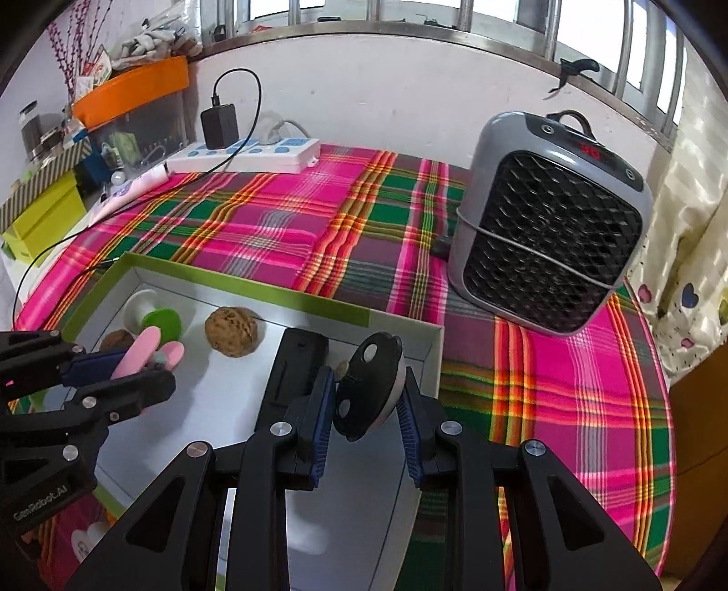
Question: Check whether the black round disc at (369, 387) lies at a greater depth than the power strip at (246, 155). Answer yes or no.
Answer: No

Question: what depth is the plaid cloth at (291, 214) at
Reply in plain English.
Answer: The plaid cloth at (291, 214) has a depth from the camera of 248 millimetres.

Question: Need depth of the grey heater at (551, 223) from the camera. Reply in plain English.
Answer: The camera sees the grey heater at (551, 223) at a depth of 116 millimetres.

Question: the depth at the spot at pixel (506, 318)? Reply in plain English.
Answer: The distance from the camera to the spot at pixel (506, 318) is 173 millimetres.

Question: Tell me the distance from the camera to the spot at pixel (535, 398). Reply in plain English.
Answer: The spot at pixel (535, 398) lies at roughly 141 millimetres from the camera.

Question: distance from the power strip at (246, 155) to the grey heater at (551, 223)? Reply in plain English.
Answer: Going straight from the power strip at (246, 155) to the grey heater at (551, 223) covers 344 millimetres.

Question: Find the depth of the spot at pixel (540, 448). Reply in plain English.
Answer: The camera's distance to the spot at pixel (540, 448) comes out to 63 millimetres.

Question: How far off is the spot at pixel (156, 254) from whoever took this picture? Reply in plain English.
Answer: The camera depth at the spot at pixel (156, 254) is 209 millimetres.

